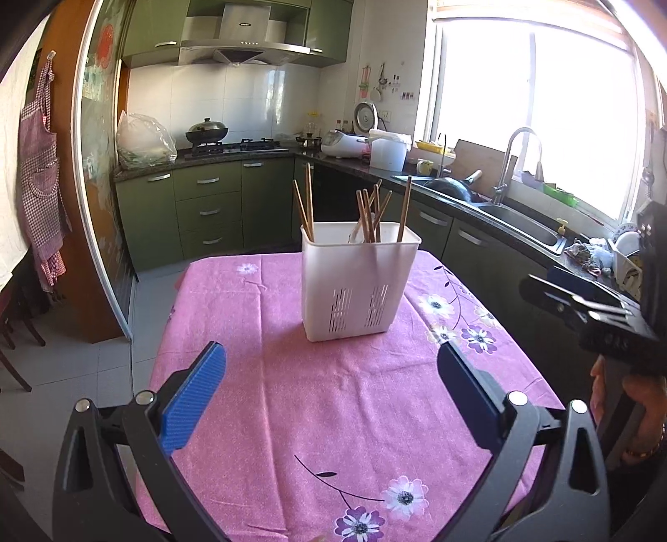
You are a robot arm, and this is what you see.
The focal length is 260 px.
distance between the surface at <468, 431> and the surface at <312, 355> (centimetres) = 23.3
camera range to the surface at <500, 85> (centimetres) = 93.1
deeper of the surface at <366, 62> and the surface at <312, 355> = surface at <366, 62>
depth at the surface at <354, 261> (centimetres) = 29.1
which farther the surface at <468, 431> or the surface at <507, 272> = surface at <507, 272>
